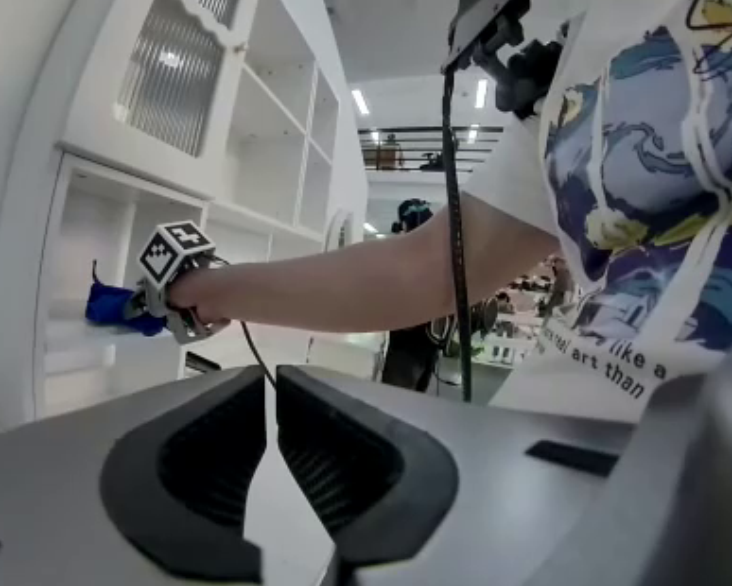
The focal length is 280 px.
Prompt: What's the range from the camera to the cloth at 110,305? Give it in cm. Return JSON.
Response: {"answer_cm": 33.6}

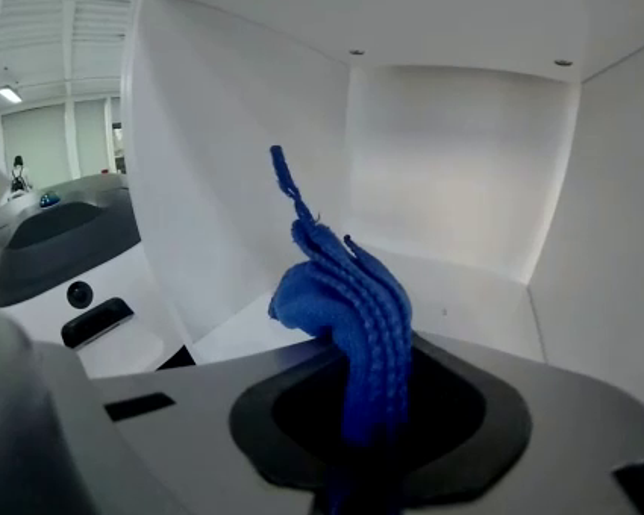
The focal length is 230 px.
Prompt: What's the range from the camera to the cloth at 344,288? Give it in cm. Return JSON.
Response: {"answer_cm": 9.9}

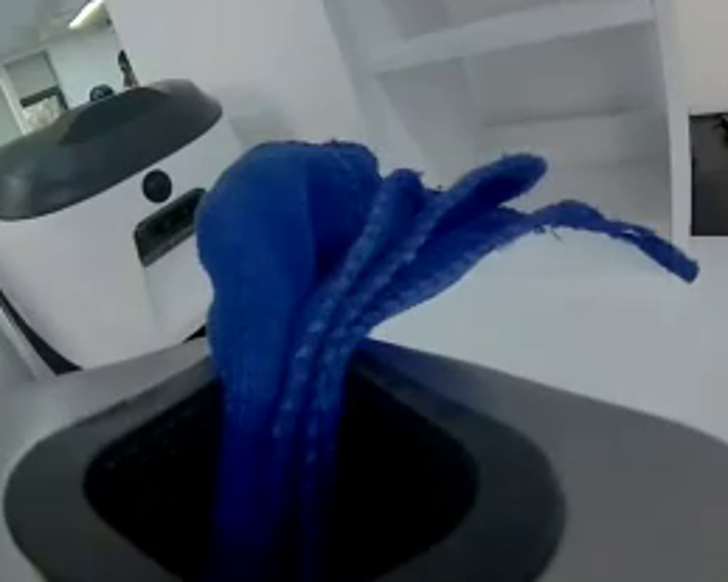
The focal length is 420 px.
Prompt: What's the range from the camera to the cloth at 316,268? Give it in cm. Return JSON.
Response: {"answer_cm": 10.1}

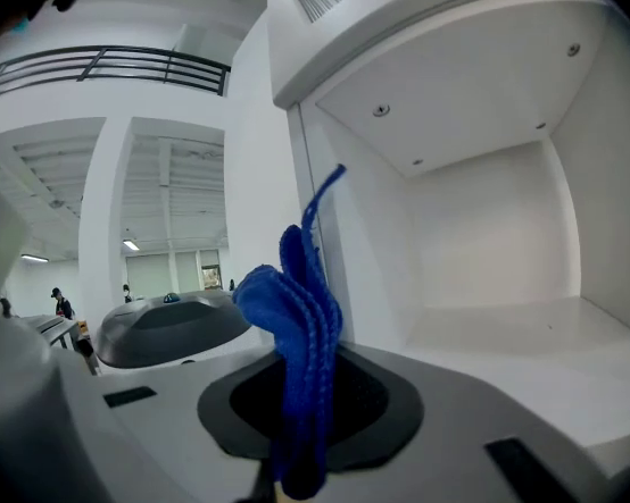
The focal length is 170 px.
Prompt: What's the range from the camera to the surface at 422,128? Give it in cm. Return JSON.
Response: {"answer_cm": 13.9}

